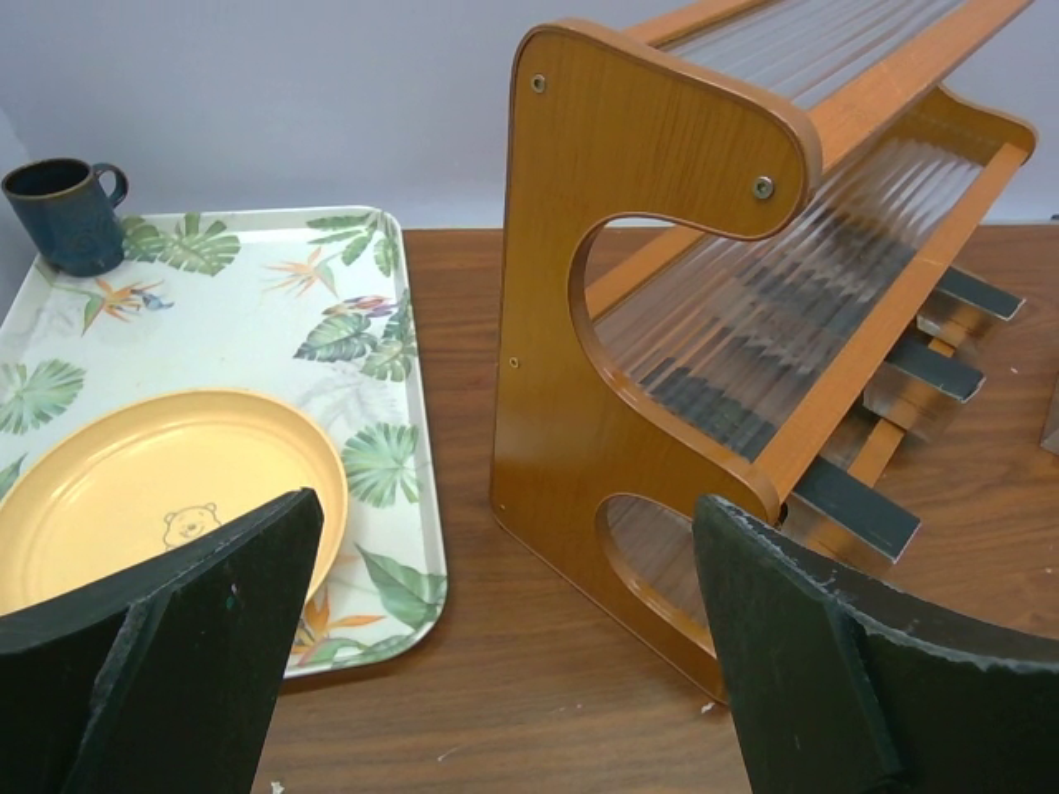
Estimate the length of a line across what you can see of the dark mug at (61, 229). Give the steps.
True size: about 9.1 cm
Endpoints: (59, 269), (67, 159)
Apparent size = sqrt((67 - 59)^2 + (269 - 159)^2) = 110 px
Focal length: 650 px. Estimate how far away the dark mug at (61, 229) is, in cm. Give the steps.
Depth = focal length * true size / apparent size = 650 * 9.1 / 110 = 53.8 cm
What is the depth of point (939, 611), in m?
0.084
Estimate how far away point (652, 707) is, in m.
0.362
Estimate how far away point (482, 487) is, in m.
0.450
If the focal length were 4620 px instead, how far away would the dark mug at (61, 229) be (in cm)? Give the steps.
Depth = focal length * true size / apparent size = 4620 * 9.1 / 110 = 382.2 cm
